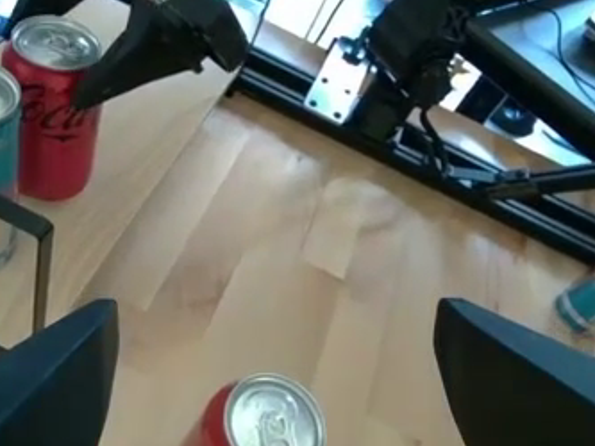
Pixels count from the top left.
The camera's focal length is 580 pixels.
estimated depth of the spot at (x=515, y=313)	599 millimeters
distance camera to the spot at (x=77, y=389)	81 millimeters
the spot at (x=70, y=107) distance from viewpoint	346 millimeters
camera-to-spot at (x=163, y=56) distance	332 millimeters
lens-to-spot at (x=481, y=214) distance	682 millimeters
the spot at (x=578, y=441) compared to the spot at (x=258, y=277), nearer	the spot at (x=578, y=441)
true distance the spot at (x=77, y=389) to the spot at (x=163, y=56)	284 millimeters
